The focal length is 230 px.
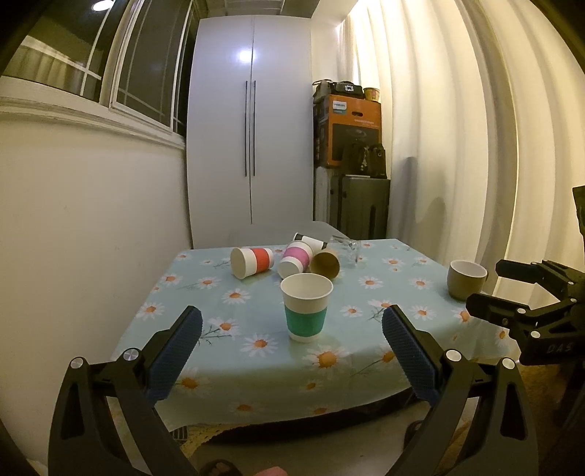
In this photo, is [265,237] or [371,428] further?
[265,237]

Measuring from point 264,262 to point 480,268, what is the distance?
1.736 ft

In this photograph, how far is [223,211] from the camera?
170.4 centimetres

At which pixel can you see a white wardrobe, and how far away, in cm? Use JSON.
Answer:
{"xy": [252, 146], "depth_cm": 158.8}

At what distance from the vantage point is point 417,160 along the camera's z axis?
107.0 centimetres

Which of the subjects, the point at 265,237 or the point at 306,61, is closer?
the point at 265,237

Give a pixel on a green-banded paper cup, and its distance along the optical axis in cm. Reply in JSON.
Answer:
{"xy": [306, 307], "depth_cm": 29.3}

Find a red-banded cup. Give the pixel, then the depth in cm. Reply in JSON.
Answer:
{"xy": [252, 262], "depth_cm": 51.1}

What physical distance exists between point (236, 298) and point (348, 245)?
0.314 m

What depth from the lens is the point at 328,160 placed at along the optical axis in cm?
147.5

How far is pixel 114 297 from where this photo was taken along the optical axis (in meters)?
0.627

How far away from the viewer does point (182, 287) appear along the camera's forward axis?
0.471 m

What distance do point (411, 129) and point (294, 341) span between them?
4.312 ft

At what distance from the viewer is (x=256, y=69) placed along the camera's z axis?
4.508ft

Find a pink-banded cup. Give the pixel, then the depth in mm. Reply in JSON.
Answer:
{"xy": [295, 258], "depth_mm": 513}

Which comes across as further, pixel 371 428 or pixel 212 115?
pixel 212 115

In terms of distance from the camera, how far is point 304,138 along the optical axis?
163.9cm

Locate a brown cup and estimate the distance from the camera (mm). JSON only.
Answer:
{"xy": [325, 262], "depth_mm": 523}

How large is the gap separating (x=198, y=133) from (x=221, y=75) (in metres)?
0.516

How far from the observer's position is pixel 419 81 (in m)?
0.880

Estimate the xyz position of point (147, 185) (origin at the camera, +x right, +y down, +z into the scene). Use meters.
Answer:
(-0.758, -0.311, 0.956)

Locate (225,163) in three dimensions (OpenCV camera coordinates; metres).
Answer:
(-0.529, -0.625, 1.590)

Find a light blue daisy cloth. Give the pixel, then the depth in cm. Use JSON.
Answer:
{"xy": [219, 322], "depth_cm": 36.8}
